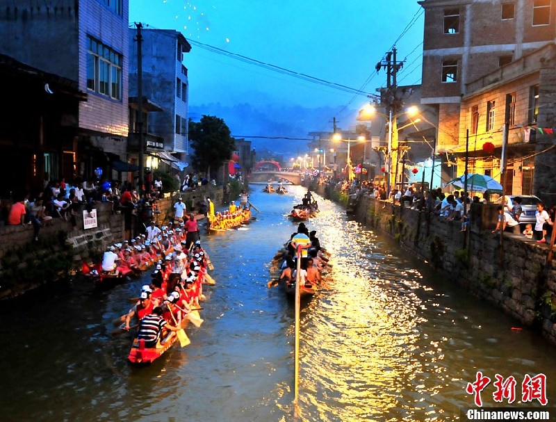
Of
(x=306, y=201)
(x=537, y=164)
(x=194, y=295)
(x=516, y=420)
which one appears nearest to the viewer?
(x=516, y=420)

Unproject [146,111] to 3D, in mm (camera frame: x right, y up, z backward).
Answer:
(-9498, 7205, -37344)

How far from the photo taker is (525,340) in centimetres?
1205

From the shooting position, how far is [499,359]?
11.2 metres

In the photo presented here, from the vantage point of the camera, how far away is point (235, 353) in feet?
37.5

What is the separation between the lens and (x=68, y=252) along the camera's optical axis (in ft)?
57.2

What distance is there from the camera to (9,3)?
2302 centimetres

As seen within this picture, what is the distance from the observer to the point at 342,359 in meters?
11.2

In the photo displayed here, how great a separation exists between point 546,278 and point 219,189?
151 ft

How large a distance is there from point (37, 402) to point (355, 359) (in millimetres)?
6319

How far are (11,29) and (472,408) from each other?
23.8 m

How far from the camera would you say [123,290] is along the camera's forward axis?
16453 mm

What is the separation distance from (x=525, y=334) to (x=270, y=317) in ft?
21.0

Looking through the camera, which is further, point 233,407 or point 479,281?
point 479,281

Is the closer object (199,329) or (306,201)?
(199,329)

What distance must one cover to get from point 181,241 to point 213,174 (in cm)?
4865

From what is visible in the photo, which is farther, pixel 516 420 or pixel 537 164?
pixel 537 164

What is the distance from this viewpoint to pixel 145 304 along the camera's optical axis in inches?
464

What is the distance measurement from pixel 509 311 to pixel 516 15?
1015 inches

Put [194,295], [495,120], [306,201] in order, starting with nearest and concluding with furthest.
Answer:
[194,295], [495,120], [306,201]

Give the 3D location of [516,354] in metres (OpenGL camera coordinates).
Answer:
(5.27, -3.17, -11.37)

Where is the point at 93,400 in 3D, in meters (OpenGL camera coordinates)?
(-3.25, -3.34, -9.08)

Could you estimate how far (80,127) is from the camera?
22500 millimetres
